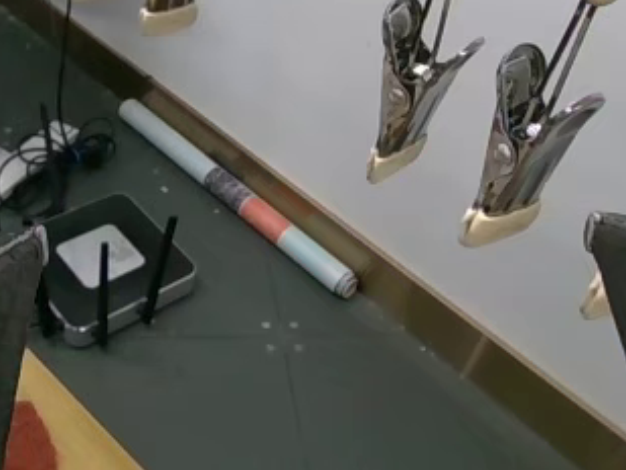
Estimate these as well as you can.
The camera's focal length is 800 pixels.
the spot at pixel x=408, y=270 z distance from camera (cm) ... 124.5
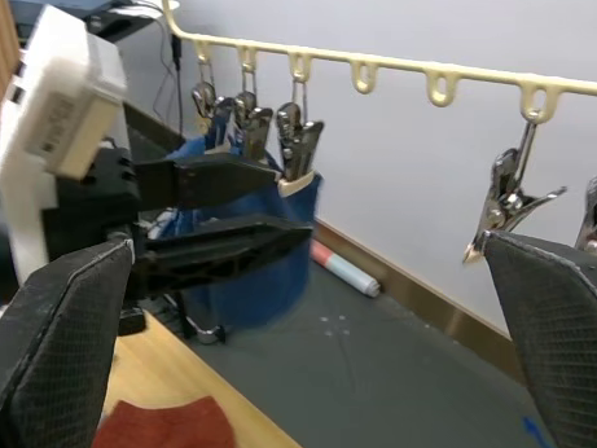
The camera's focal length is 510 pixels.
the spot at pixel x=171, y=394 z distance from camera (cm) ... 35.9
